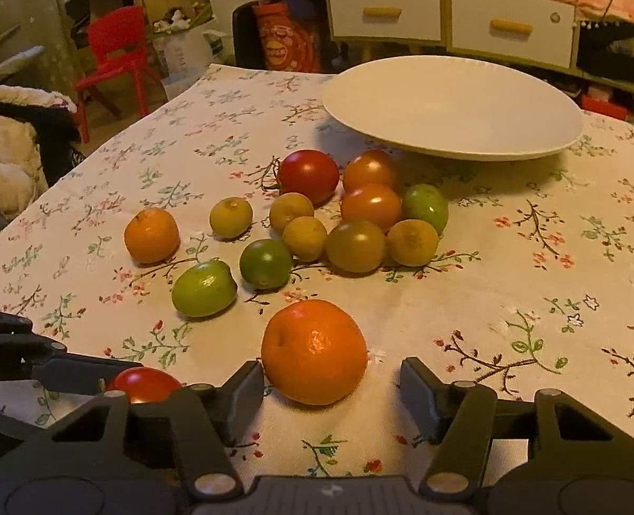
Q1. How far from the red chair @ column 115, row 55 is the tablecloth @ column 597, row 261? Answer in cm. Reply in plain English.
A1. 182.4 centimeters

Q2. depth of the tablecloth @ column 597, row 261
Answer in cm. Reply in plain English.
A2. Depth: 18.3 centimeters.

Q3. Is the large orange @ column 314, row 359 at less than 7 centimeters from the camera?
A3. no

